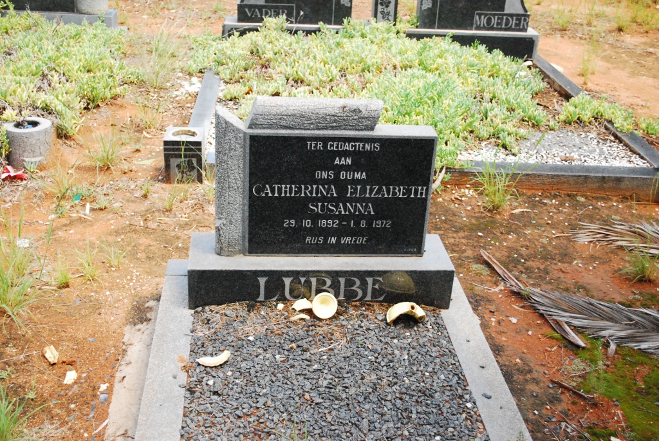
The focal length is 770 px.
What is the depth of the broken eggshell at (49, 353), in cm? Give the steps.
Endpoints: (45, 346), (56, 363)
Actual span ≈ 6.1 cm
Span in the image = √((56 - 45)² + (363 - 346)²) = 20 px
Depth = focal length × actual span / span in the image = 770 × 6.1 / 20 = 234.8 cm
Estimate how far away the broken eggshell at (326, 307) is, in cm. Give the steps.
Endpoints: (324, 292), (324, 319)
Actual span ≈ 8.7 cm
Span in the image = 319 - 292 = 27 px
Depth = focal length × actual span / span in the image = 770 × 8.7 / 27 = 248.1 cm
